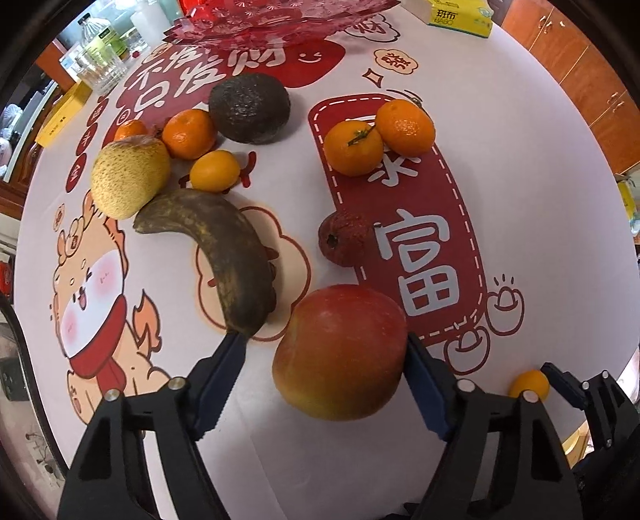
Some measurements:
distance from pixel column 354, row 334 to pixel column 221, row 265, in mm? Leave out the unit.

84

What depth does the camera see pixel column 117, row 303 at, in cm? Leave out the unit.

16.0

